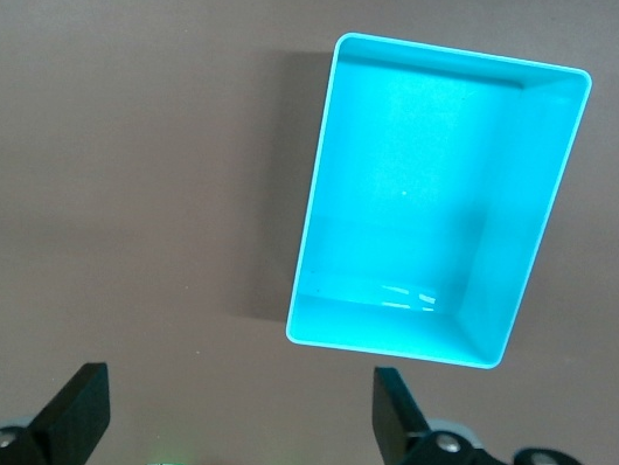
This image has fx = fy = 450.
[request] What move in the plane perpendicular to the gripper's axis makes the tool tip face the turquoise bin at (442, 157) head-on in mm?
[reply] right by 213 / up by 81
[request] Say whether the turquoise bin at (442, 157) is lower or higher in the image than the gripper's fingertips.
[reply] higher
